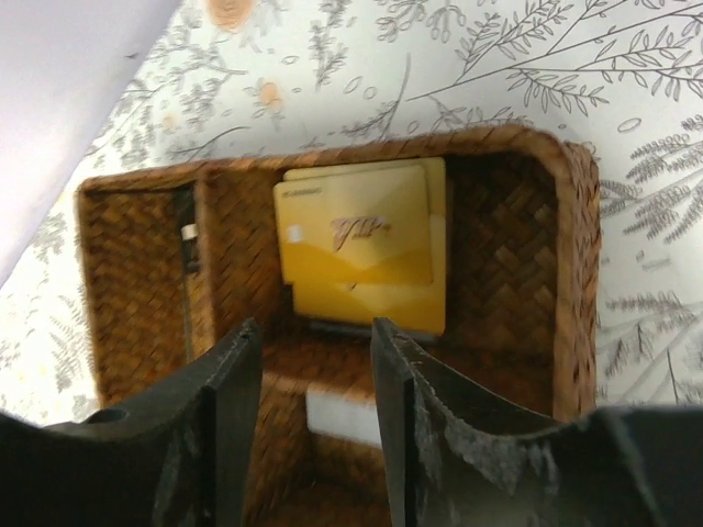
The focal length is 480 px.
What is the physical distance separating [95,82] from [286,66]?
0.162m

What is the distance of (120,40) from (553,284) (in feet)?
1.008

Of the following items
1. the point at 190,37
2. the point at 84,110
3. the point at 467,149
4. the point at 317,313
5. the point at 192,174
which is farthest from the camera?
the point at 84,110

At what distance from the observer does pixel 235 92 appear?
0.960 feet

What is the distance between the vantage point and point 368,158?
18.0 centimetres

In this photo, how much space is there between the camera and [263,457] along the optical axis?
261 mm

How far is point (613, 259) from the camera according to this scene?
20.5 cm

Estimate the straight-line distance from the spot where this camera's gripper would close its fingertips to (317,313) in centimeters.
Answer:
10.5

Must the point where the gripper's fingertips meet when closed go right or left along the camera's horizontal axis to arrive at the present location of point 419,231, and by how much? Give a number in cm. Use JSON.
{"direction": "right", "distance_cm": 4.1}

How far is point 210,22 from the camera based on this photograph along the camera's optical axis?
0.965 ft

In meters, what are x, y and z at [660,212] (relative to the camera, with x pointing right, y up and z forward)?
(0.121, 0.020, 0.195)

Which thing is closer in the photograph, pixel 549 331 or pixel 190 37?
pixel 549 331

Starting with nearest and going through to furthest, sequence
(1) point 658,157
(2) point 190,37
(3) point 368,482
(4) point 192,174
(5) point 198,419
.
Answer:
(5) point 198,419, (1) point 658,157, (4) point 192,174, (3) point 368,482, (2) point 190,37

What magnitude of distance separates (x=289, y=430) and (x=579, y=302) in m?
0.184

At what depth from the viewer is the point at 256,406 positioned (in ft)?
0.426

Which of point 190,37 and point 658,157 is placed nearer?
point 658,157

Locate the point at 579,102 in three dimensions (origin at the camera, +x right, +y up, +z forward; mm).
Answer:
(94, 66, 202)

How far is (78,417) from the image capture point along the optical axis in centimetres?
46.0

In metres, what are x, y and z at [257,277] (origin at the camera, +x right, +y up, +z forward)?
(-0.049, -0.007, 0.242)

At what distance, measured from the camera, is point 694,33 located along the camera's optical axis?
0.595ft

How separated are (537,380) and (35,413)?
1.804 feet

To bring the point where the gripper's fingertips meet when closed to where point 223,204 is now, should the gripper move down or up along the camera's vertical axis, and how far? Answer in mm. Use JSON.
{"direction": "up", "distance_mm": 48}

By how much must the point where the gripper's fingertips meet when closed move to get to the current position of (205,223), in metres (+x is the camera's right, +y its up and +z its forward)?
(-0.055, 0.038, 0.062)

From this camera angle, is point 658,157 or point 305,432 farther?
point 305,432

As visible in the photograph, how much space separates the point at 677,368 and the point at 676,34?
0.422 ft

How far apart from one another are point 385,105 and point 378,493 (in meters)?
0.214

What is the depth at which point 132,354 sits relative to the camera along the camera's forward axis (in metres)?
0.295
